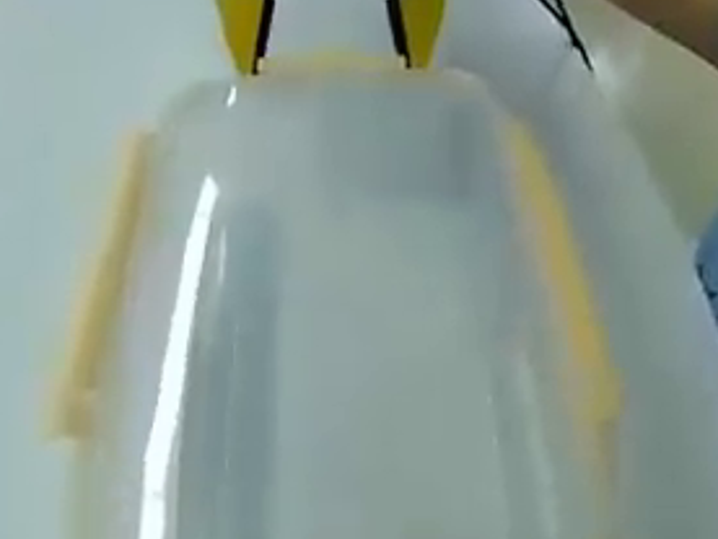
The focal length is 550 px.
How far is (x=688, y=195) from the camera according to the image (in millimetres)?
1314

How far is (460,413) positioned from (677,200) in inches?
54.87

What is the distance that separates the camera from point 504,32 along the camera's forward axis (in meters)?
0.397

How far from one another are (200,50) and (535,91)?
0.778ft

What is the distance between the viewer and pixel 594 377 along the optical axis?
0.140 metres

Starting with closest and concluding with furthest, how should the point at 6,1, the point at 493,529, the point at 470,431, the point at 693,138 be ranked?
the point at 493,529
the point at 470,431
the point at 6,1
the point at 693,138

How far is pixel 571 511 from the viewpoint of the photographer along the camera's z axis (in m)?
0.175

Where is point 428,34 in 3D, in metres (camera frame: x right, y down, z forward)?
(0.029, -0.097, 0.208)

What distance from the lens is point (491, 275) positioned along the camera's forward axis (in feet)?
0.790

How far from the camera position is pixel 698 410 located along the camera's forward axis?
0.201m

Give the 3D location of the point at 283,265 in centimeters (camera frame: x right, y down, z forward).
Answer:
(-3.3, -0.2, 24.3)

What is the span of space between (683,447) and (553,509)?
0.223 ft

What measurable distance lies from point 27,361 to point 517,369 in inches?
8.41

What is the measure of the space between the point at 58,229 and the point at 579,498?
0.916 ft

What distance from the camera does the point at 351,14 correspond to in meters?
0.408

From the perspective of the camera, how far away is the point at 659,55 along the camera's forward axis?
6.071 ft

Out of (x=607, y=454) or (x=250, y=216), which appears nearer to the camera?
(x=607, y=454)

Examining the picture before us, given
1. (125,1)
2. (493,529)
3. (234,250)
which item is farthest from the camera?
(125,1)

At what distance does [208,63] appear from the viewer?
36.1 centimetres

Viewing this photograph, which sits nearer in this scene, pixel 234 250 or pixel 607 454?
pixel 607 454

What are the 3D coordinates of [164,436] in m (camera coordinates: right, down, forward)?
(-0.074, 0.062, 0.191)

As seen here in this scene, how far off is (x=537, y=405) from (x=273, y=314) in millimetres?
114

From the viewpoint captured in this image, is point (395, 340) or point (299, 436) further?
point (395, 340)
